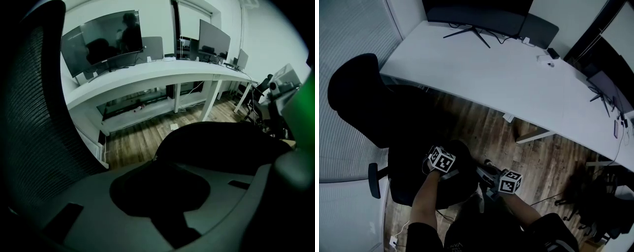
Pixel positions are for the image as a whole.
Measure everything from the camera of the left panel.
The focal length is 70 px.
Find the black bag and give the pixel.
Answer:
(221,143)

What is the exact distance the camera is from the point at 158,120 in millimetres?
1176

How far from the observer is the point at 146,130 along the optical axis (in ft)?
3.503

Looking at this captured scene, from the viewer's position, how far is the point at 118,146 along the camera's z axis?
0.936 m

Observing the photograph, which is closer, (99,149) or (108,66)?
(108,66)

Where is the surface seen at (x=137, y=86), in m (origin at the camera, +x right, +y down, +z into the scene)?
(-0.076, -0.152, 0.259)

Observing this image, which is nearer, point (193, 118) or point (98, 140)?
point (98, 140)

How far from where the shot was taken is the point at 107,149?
916 millimetres

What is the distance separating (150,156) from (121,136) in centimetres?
54.0

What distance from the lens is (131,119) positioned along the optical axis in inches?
46.10

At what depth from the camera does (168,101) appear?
56.00 inches

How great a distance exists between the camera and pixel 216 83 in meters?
0.416

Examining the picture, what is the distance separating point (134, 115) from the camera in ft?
4.049

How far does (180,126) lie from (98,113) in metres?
1.395

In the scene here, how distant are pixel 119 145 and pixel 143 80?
3.093ft

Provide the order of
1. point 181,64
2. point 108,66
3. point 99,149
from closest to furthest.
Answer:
point 181,64 → point 108,66 → point 99,149

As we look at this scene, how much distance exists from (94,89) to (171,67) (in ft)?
0.988

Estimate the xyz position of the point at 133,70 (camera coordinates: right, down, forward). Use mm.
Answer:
(-109, -257, 293)
